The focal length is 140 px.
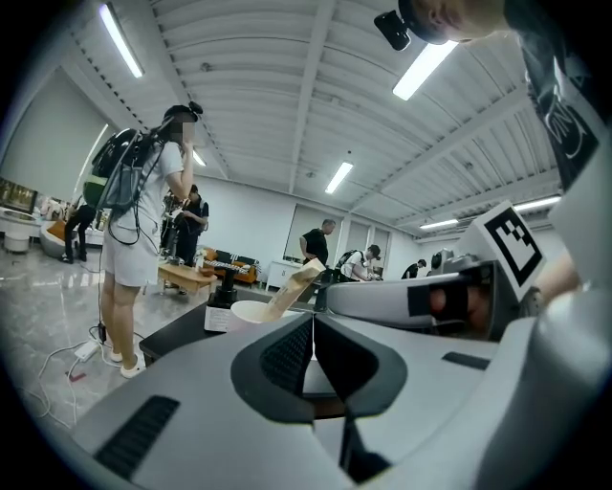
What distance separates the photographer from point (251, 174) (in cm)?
364.6

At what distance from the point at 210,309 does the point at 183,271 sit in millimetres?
1853

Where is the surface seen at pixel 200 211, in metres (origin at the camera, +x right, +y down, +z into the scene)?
(-1.679, -0.522, 1.917)

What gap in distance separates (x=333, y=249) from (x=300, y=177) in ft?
7.470

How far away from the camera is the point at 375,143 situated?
1.898 meters

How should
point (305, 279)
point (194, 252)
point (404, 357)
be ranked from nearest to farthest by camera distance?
point (404, 357)
point (305, 279)
point (194, 252)

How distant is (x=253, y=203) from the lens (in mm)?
3949

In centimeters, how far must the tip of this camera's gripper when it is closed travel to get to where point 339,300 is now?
1.9

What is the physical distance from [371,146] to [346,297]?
2686 millimetres

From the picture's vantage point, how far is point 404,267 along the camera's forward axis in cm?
444.7

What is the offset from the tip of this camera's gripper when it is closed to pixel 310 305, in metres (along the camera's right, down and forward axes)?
(0.000, 0.225, 0.518)

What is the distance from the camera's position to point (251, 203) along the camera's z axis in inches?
154.78

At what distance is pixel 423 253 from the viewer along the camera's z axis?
4.389 m

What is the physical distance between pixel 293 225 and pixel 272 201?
934 mm

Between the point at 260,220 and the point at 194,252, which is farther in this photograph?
the point at 260,220

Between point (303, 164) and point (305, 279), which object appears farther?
point (303, 164)

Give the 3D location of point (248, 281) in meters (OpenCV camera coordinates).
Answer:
(-1.430, 0.885, 3.231)

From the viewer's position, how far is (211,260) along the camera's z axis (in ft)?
10.612

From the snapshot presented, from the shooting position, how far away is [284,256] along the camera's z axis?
4119 mm

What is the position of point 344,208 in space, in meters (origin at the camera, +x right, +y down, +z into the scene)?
(1.095, -1.104, 4.242)

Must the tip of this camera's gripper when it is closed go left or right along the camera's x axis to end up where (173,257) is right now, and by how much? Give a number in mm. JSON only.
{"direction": "left", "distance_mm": 1914}

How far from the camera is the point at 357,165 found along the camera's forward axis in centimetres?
253.3

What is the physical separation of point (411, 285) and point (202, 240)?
4689mm

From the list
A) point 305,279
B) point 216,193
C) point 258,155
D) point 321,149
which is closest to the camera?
point 305,279

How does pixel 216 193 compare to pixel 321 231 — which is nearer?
pixel 321 231

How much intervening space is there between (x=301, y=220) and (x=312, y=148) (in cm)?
217.2

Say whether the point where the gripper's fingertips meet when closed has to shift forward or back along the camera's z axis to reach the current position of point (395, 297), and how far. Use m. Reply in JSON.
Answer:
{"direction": "back", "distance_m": 0.021}
